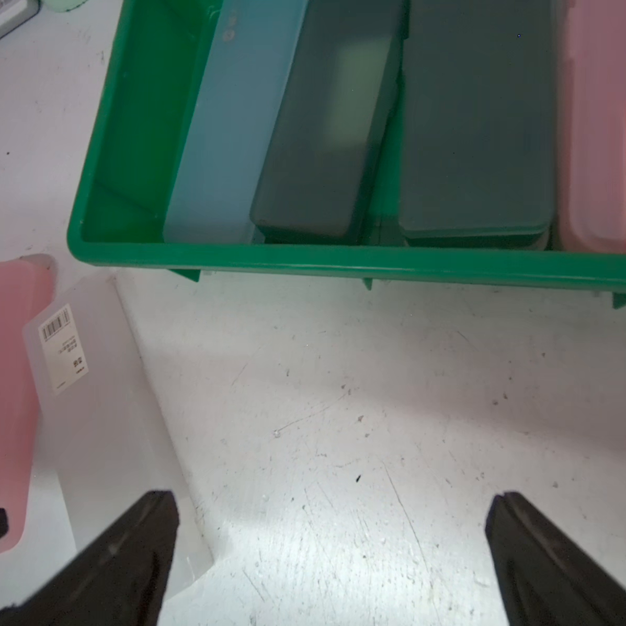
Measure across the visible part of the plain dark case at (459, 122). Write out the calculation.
Physical size ≈ 7.5 cm
Endpoints: (402, 121), (555, 124)
Size in pixels = √((555 - 402)² + (124 - 121)²) = 153 px
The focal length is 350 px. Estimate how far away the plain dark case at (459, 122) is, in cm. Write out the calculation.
Depth = focal length × physical size / size in pixels = 350 × 7.5 / 153 = 17.2 cm
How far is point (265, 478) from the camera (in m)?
0.22
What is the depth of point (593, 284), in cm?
14.1
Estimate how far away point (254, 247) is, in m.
0.18
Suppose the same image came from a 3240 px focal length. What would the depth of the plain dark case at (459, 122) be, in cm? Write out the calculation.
Depth = focal length × physical size / size in pixels = 3240 × 7.5 / 153 = 158.8 cm
